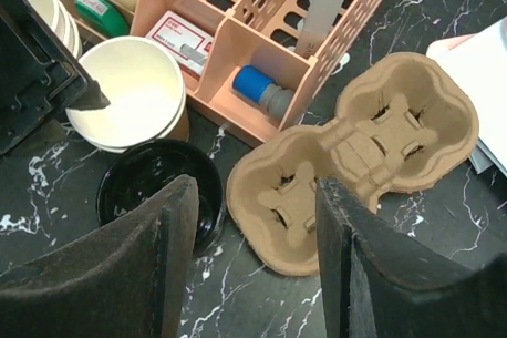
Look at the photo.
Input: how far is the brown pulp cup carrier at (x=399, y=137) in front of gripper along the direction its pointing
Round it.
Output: 19 centimetres
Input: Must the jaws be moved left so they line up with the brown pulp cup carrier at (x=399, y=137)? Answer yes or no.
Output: no
